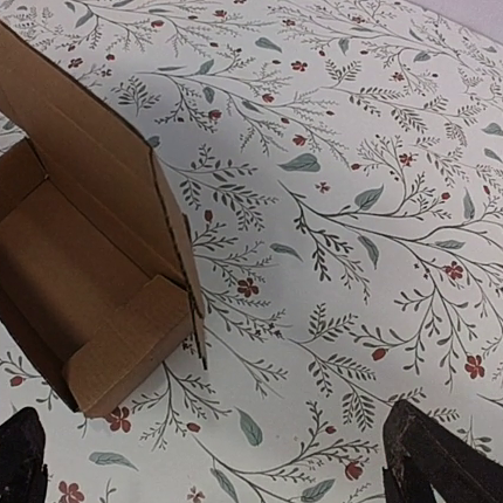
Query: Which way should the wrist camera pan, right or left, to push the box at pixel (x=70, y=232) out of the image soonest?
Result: right
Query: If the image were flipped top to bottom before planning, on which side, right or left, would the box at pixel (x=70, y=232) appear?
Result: left
